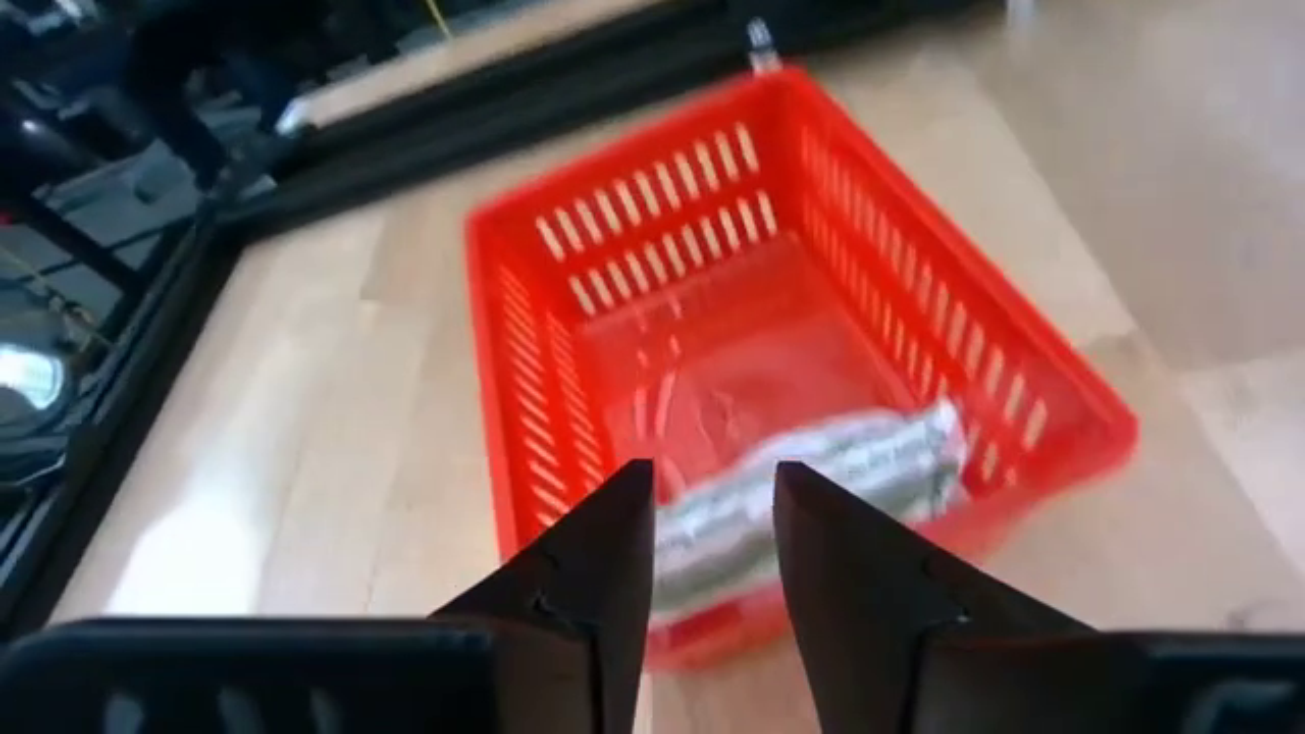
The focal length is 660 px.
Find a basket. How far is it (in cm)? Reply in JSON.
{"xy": [731, 288], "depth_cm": 23.3}
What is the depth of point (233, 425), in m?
0.289
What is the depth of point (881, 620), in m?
0.067
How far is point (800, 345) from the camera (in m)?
0.210
